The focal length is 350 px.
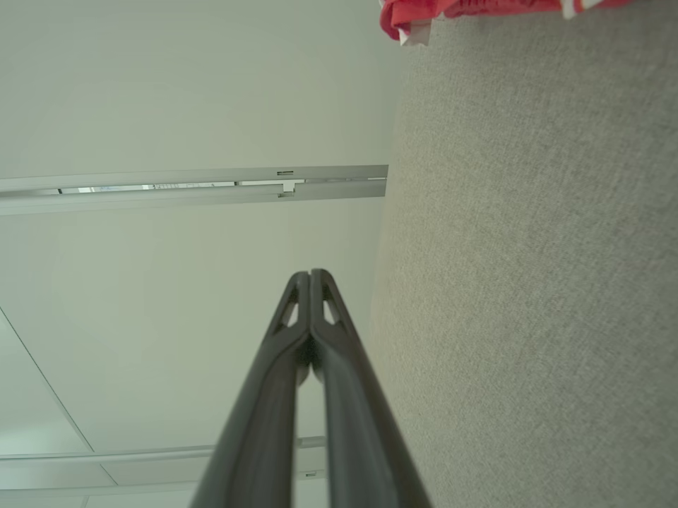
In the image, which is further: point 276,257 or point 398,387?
point 276,257

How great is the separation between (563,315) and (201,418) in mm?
1127

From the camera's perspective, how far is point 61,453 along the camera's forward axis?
3.288 feet

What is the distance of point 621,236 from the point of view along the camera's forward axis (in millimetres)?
144

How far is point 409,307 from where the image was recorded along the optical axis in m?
0.36

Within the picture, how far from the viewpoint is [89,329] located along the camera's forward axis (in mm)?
799

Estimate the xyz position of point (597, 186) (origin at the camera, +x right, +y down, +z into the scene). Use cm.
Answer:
(10.6, -2.8, 15.3)

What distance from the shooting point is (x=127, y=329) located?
82.0 centimetres

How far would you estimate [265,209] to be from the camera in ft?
2.47

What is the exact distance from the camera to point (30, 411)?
2.915ft

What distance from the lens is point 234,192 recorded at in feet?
2.35

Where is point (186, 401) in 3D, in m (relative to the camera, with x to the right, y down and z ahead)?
(-0.453, 0.442, 0.991)

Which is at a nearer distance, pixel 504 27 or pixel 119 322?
pixel 504 27

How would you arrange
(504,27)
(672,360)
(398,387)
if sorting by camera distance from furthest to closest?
(398,387) > (504,27) > (672,360)

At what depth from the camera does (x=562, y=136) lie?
167 millimetres

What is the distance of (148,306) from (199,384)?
11.84 inches

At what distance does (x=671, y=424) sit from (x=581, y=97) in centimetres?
13.1

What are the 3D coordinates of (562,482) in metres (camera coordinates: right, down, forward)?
(0.110, 0.112, 0.178)

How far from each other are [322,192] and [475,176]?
544 mm

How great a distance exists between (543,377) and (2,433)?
142.6 cm

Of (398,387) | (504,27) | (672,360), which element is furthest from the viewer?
(398,387)

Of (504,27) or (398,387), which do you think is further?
(398,387)
